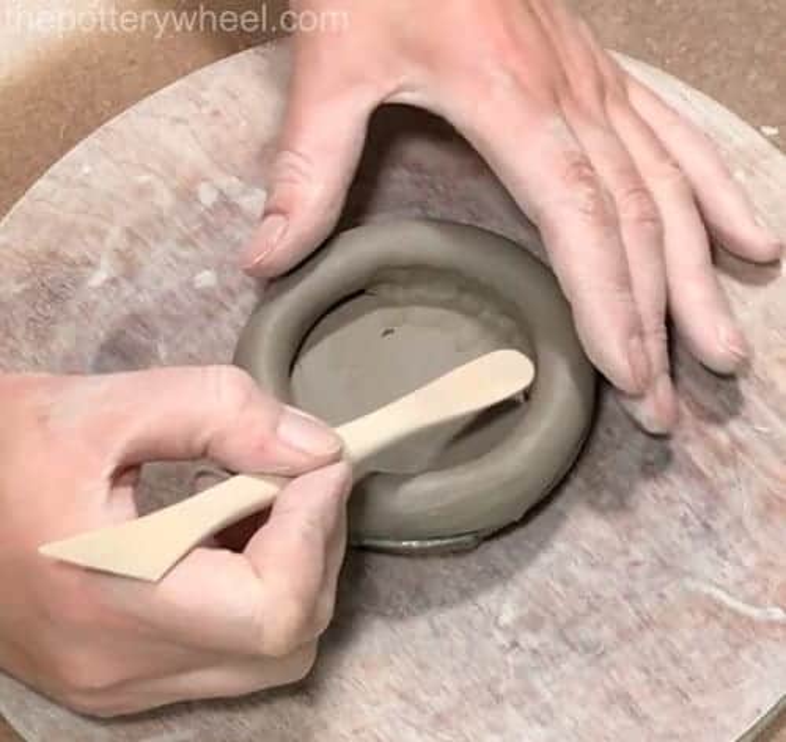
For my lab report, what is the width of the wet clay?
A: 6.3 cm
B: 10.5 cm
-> B
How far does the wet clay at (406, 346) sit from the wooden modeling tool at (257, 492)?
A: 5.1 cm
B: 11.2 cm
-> B
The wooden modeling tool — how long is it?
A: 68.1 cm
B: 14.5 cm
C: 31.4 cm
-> B
